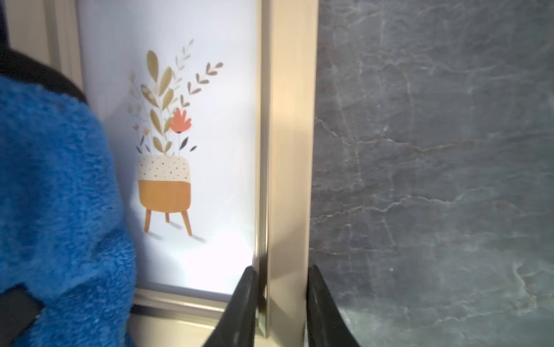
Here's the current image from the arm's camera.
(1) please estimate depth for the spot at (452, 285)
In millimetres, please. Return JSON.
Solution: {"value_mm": 89}
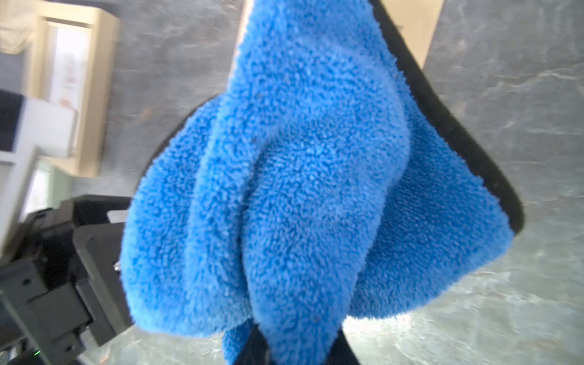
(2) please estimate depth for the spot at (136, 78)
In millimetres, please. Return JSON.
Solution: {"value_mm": 246}
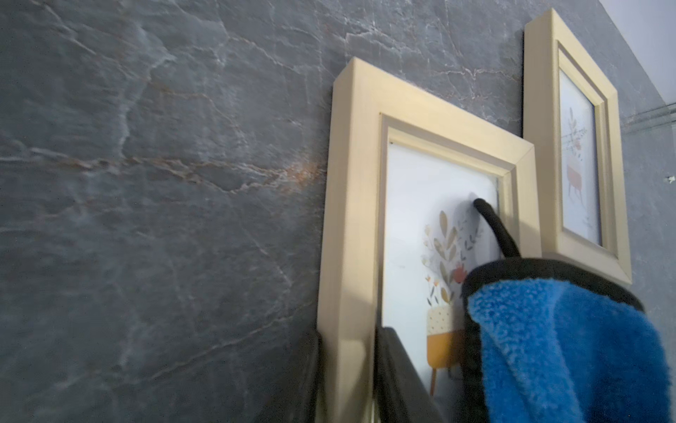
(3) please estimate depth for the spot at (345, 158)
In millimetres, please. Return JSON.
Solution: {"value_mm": 93}
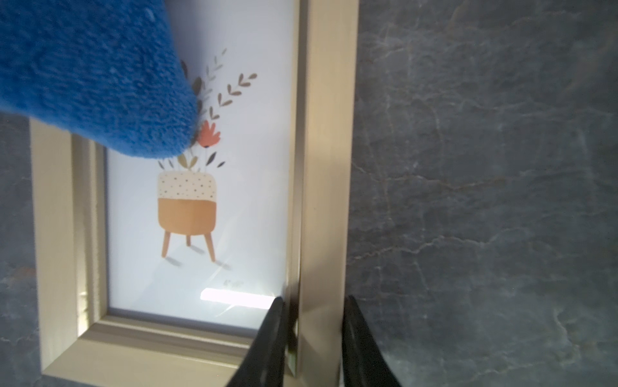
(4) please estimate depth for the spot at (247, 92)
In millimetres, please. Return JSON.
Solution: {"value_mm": 94}
